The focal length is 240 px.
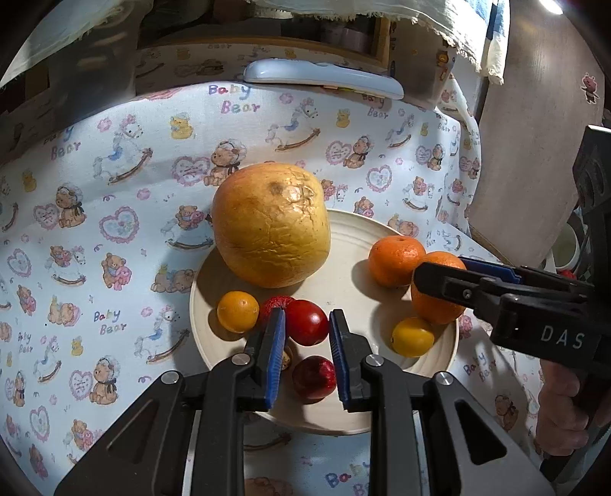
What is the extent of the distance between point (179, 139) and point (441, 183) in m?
0.309

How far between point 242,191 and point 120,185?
96 millimetres

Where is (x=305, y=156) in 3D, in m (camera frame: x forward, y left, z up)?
(0.190, -0.001, 0.085)

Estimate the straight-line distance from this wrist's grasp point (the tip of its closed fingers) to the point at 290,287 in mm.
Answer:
50

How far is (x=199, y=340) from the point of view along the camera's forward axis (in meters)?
0.116

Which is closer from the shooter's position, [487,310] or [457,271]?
[487,310]

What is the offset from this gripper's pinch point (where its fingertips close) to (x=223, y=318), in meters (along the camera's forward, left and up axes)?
(0.001, 0.048, -0.003)

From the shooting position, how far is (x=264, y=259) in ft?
0.427

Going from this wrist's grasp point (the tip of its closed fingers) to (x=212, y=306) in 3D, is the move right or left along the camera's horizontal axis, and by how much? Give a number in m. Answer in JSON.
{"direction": "left", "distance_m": 0.061}

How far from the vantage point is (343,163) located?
21.6 centimetres

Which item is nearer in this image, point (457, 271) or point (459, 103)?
point (457, 271)

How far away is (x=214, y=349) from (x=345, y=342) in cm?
7.7

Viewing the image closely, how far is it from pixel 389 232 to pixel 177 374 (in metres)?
0.208

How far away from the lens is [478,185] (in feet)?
0.935

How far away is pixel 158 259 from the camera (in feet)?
0.570

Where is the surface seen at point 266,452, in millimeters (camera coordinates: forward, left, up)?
(95, 21, -111)

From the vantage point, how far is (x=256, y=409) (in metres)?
0.063

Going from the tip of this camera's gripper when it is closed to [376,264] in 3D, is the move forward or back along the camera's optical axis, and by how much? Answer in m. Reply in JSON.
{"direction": "forward", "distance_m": 0.048}

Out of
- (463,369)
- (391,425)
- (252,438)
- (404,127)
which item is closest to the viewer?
(391,425)

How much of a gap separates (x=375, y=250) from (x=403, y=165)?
138 millimetres

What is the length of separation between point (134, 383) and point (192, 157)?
0.162 m

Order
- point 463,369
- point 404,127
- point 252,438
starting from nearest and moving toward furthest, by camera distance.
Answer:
point 252,438
point 463,369
point 404,127

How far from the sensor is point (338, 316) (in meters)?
0.108

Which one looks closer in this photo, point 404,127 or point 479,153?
point 404,127

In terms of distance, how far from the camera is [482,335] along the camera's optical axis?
0.161 meters

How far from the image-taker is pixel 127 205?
0.135 metres

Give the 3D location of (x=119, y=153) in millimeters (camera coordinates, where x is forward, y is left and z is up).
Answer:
(109, 123, 68)
